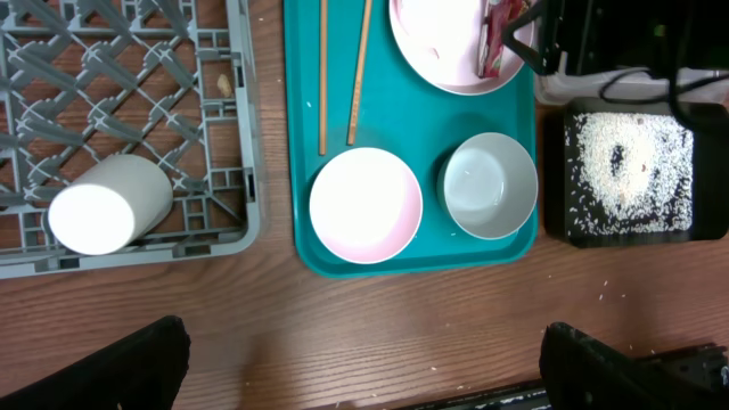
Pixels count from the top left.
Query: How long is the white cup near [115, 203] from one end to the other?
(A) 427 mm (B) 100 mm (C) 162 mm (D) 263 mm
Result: (B)
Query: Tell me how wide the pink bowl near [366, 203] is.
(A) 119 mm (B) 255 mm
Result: (A)
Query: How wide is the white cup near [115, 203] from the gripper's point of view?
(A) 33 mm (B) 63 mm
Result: (B)
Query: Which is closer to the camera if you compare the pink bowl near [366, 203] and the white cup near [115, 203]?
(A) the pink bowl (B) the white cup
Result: (B)
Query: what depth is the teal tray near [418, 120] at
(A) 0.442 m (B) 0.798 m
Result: (A)
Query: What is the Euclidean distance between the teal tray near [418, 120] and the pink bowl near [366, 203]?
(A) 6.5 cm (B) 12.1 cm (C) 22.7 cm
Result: (B)
